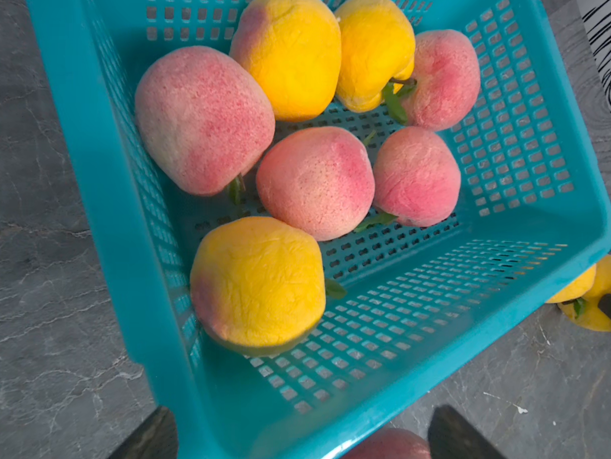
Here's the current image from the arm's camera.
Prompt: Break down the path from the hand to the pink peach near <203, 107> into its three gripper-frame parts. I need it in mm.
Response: 47 millimeters to the left; 64 millimeters up; 107 millimeters forward

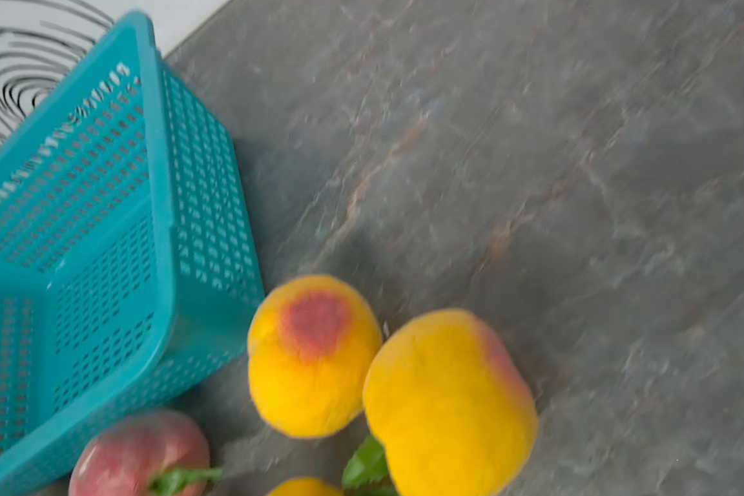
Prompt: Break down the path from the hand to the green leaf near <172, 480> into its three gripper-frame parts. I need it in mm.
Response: 153 millimeters to the left; 161 millimeters down; 108 millimeters forward

